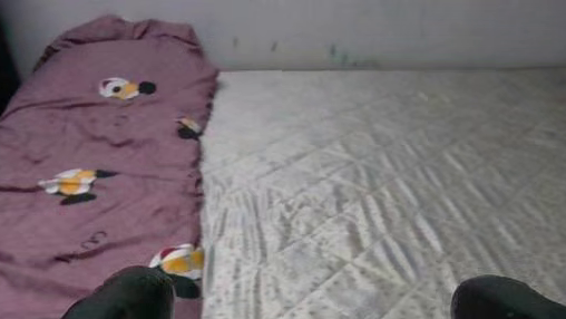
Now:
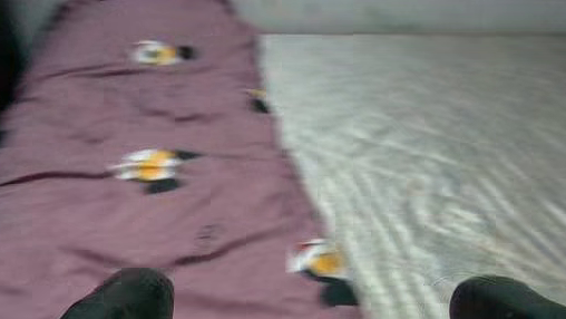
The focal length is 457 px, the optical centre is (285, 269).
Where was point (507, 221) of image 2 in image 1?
[373, 234]
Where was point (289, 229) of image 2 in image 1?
[163, 235]
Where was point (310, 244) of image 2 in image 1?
[175, 248]
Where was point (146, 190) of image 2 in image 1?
[60, 202]
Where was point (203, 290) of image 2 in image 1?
[65, 281]
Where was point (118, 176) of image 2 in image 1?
[44, 191]
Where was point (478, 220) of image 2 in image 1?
[346, 233]
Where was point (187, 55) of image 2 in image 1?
[148, 90]
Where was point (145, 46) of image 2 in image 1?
[111, 82]
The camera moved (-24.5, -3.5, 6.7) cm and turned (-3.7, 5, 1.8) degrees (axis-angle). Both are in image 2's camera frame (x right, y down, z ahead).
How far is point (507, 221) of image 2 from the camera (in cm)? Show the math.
Match in image 1: (373, 234)
Lens distortion: small
Without the rotation = (373, 234) rotated by (3.7, -5, -1.8) degrees = (331, 203)
Parallax in x = 331 - 507 = -176 px
Pixels from centre = 331 - 285 = 46 px
Depth = (focal length * move right - pixels from centre * move ahead) / parallax = (457 * (-24.5) - 46 * 6.7) / (-176) = (-11196.5 - 308.2) / (-176) = -11504.7 / (-176) = 65.4 cm
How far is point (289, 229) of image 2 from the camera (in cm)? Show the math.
Match in image 1: (163, 235)
Lens distortion: small
Without the rotation = (163, 235) rotated by (3.7, -5, -1.8) degrees = (117, 208)
Parallax in x = 117 - 289 = -172 px
Pixels from centre = 117 - 285 = -168 px
Depth = (focal length * move right - pixels from centre * move ahead) / parallax = (457 * (-24.5) - (-168) * 6.7) / (-172) = (-11196.5 - (-1125.6)) / (-172) = -10070.9 / (-172) = 58.6 cm
